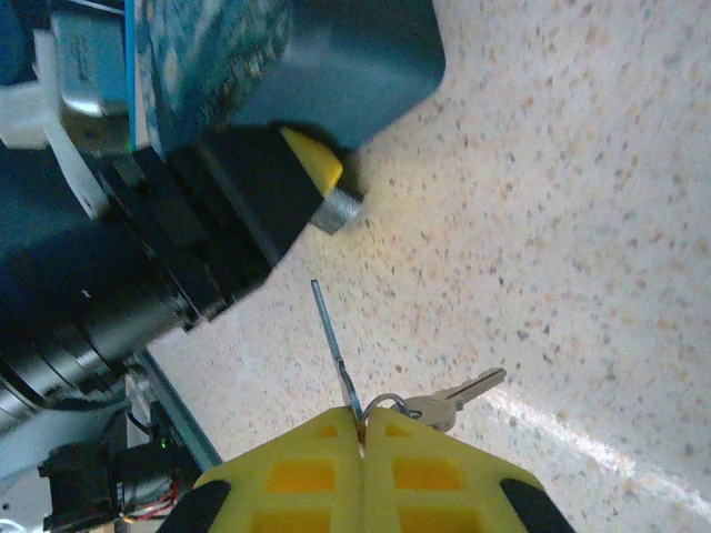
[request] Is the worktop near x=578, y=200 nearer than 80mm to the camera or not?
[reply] No.
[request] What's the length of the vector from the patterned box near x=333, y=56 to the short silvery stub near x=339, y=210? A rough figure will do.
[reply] 87mm.
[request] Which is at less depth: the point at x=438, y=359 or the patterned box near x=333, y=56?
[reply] The patterned box near x=333, y=56.
